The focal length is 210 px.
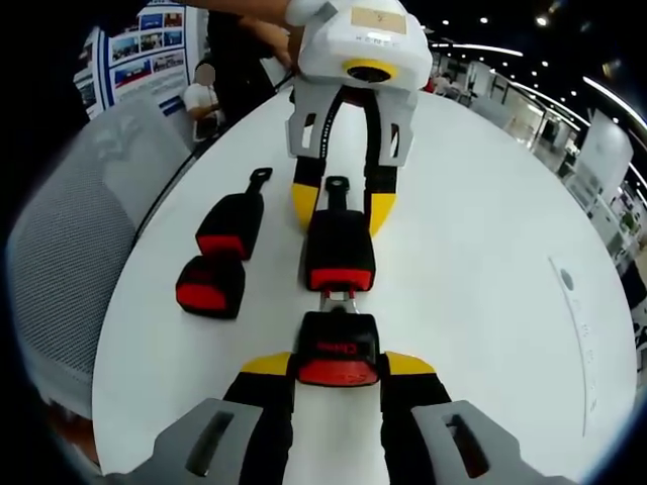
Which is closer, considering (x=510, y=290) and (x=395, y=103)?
(x=395, y=103)

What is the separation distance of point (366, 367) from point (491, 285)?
16.1 centimetres

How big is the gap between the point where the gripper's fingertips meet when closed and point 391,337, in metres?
0.044

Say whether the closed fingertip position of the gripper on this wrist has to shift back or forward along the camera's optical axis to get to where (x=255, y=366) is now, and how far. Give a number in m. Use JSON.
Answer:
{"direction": "back", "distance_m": 0.042}

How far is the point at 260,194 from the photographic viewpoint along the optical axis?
0.677ft

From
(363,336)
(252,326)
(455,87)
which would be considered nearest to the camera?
(363,336)

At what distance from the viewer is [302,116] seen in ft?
0.446

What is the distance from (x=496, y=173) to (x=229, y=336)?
533mm

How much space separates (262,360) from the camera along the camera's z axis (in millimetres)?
89

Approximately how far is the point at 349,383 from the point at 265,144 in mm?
373

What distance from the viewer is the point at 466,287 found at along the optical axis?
0.171 m

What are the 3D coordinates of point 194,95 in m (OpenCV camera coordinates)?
(-1.302, -1.469, 1.317)

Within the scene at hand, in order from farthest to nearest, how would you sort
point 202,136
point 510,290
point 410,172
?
1. point 202,136
2. point 410,172
3. point 510,290

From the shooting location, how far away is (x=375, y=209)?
17.6 centimetres

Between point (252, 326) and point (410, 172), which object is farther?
point (410, 172)

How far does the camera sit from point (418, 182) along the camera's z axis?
0.273 m

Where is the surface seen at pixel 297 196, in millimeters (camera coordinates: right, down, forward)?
(-28, -44, 170)

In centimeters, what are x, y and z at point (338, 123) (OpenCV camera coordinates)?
(1.4, -27.5, 40.9)

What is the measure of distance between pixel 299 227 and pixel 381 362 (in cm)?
14.5

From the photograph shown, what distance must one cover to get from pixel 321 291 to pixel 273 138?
0.326 metres

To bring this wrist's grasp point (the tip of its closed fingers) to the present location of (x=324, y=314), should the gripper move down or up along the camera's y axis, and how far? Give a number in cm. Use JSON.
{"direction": "up", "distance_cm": 2.2}

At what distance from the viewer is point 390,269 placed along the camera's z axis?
0.597 ft

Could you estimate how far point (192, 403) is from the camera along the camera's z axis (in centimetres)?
10.1

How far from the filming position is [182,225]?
20.9cm

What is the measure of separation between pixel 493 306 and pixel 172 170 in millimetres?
490

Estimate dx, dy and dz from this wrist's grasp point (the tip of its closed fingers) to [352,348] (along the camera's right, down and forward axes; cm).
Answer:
(0.7, -0.7, -1.5)

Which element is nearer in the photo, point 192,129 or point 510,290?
point 510,290
